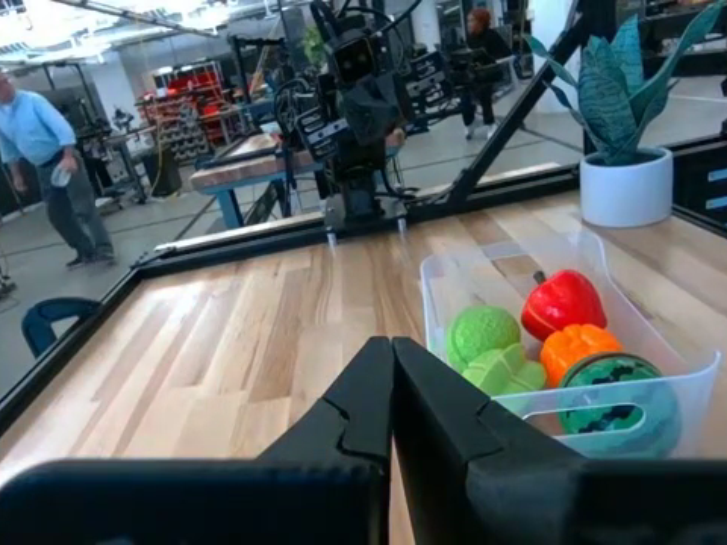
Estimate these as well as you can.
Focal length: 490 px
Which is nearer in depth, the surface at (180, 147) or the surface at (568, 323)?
surface at (568, 323)

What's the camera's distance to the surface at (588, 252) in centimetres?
51.9

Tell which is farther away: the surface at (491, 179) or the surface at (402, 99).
surface at (491, 179)

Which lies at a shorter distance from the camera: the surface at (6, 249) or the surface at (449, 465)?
surface at (449, 465)

